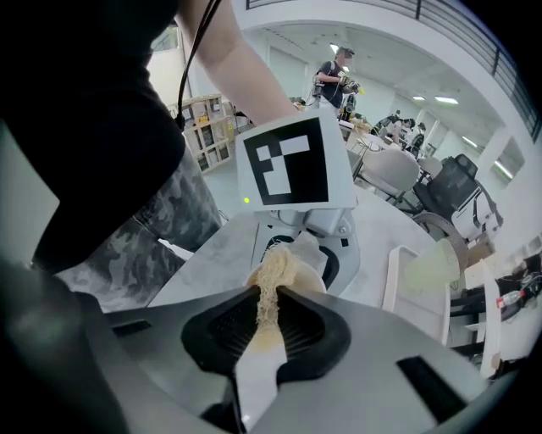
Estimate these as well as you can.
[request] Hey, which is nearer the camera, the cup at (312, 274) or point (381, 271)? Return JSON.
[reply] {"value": "cup at (312, 274)"}
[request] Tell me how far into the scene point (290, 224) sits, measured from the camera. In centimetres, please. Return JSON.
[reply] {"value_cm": 11.8}
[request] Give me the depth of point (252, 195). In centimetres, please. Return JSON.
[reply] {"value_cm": 10.0}
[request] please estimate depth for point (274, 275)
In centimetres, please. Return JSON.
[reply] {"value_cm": 11.1}
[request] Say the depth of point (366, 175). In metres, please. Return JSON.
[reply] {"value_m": 0.904}
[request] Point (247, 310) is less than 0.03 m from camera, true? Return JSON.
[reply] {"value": false}
